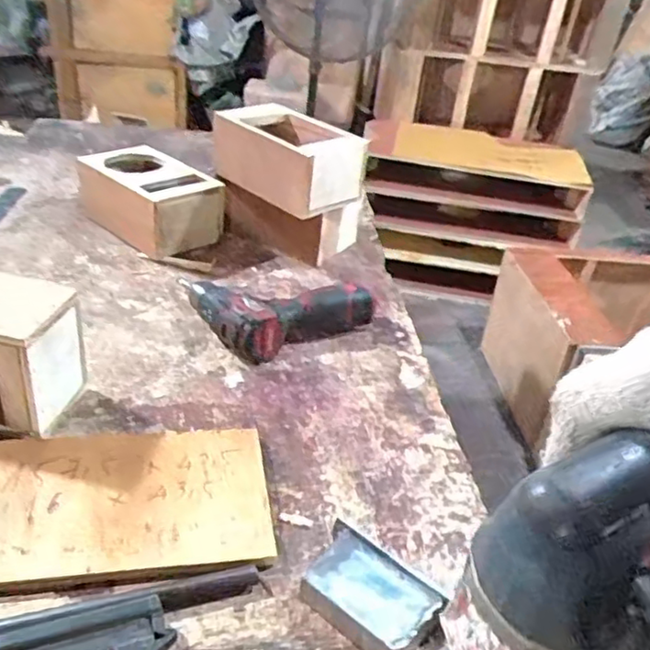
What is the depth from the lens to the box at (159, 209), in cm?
98.1
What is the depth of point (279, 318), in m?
0.79
